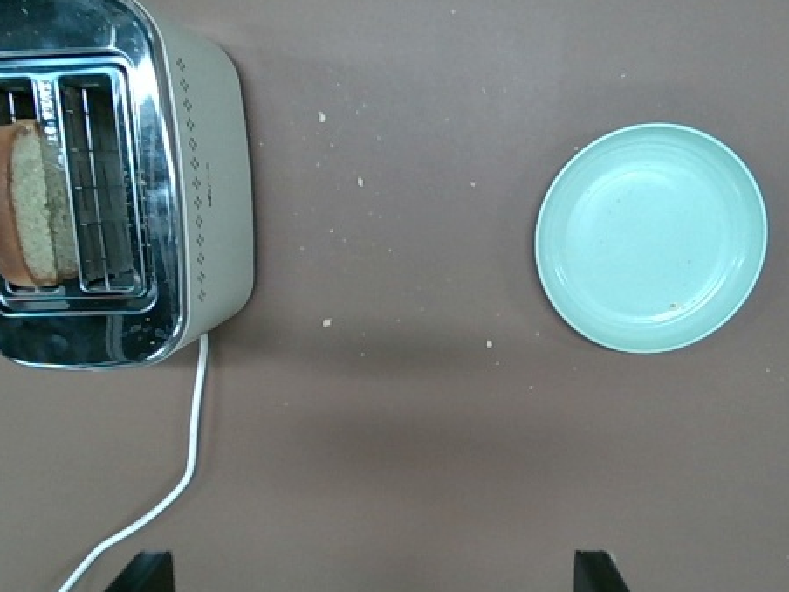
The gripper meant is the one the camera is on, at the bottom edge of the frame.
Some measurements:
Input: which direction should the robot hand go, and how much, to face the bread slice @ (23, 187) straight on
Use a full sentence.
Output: Along its own axes, the gripper should go toward the bread slice @ (23, 187) by 23 cm to the left and 11 cm up.
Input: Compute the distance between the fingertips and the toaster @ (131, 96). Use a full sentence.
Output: The straight-line distance between the gripper tips and the toaster @ (131, 96) is 37 cm.
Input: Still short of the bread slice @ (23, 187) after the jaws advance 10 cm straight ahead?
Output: Yes.
